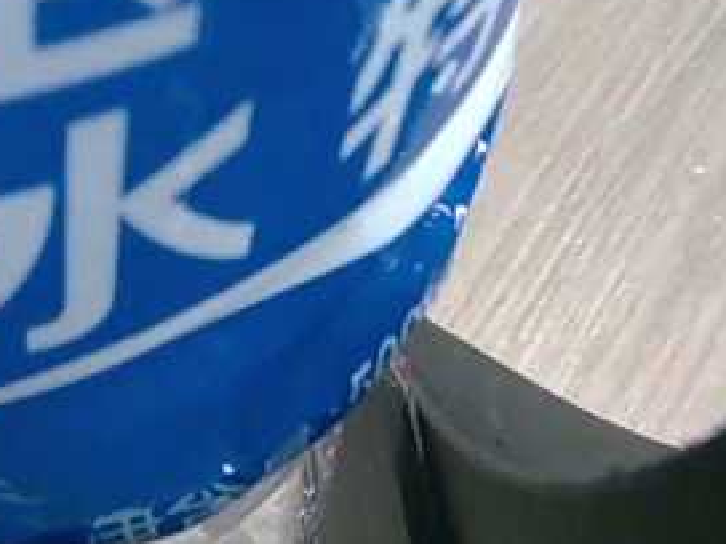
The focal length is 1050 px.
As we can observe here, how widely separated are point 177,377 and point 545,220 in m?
0.308

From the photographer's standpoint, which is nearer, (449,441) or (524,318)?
(449,441)

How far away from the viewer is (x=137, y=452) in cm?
7.2

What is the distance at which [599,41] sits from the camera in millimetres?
397

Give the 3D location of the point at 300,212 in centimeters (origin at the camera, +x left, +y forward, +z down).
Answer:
(0.4, 6.1, -0.4)

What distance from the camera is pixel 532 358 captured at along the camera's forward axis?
0.346m

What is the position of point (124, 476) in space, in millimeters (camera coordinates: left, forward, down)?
(17, 73, 14)

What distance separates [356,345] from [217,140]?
0.098 feet

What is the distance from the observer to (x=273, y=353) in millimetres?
71

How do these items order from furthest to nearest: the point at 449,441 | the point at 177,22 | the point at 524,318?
the point at 524,318 > the point at 449,441 > the point at 177,22

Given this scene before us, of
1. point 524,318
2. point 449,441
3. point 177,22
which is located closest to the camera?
point 177,22

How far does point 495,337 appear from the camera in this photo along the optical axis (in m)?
0.347

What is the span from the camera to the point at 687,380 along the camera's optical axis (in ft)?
1.149

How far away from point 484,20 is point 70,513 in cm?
4.5

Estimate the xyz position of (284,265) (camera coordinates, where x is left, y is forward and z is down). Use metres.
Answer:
(0.005, 0.065, 0.000)

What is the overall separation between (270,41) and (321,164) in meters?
0.010

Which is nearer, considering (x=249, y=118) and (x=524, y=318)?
(x=249, y=118)

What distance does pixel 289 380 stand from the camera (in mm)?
75

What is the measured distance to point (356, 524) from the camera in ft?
0.357

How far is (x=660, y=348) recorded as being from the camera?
1.159 feet

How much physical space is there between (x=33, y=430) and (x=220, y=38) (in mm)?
31
